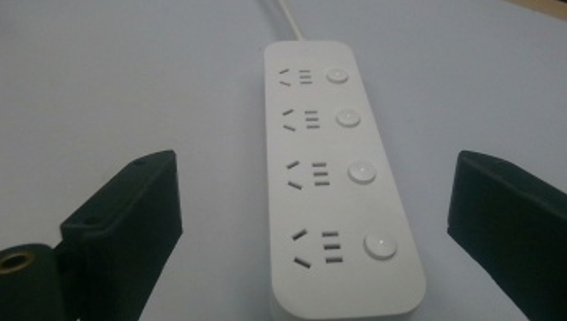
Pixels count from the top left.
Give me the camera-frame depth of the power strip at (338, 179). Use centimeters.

18.8 centimetres

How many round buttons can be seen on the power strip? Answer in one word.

Four

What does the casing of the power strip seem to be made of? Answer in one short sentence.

It seems to be made of plastic.

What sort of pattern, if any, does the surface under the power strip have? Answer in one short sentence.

The surface looks plain, with no clear pattern.

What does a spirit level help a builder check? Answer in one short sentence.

It helps check whether a surface is perfectly horizontal or vertical.

